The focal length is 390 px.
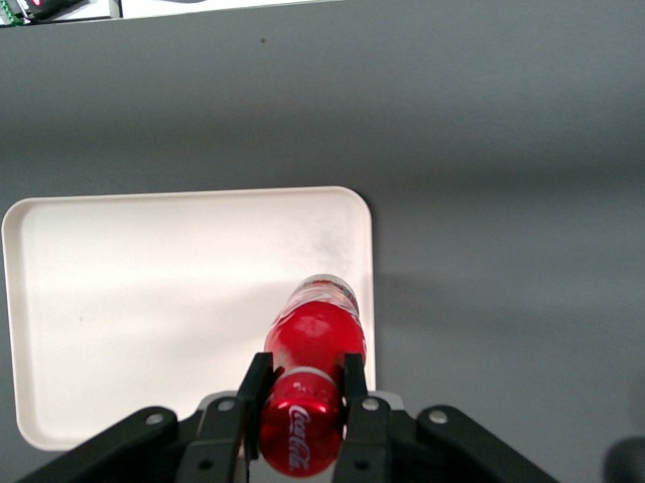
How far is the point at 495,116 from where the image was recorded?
0.377 metres

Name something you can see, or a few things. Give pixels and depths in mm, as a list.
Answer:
- bottle [310,387]: 121 mm

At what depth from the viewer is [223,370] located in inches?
15.82

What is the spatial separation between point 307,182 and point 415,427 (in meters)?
0.306

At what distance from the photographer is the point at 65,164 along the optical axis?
0.394 meters

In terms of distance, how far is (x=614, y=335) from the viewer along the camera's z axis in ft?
1.267

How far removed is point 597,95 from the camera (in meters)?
0.372

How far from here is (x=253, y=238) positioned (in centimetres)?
39.2

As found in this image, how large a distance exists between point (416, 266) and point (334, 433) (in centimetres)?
28.7

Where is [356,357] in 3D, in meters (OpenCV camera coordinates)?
(0.011, 0.043, 0.144)

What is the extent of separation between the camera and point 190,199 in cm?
39.1

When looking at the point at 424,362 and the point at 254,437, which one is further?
the point at 424,362

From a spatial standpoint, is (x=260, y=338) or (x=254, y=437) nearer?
(x=254, y=437)

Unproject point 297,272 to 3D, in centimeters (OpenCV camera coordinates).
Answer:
(-3.0, 3.1, 39.2)

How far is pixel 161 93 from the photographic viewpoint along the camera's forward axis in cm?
38.6

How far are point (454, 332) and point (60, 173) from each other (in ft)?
1.420

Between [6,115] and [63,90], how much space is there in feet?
0.215
